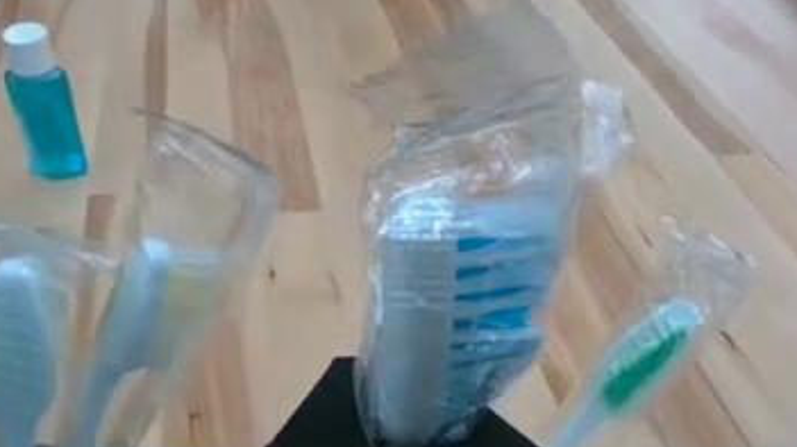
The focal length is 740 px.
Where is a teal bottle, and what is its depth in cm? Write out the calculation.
Position in the image: (37, 82)
Opposite edges: (23, 24), (61, 178)
Apparent size = √((61 − 23)² + (178 − 24)²) = 159 px
Physical size ≈ 9.2 cm
Depth = focal length × physical size ÷ apparent size = 740 × 9.2 ÷ 159 = 42.8 cm
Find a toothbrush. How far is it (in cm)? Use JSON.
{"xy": [19, 332], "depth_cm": 12.7}
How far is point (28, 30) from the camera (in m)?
0.390
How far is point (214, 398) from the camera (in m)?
0.334
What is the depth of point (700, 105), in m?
0.535
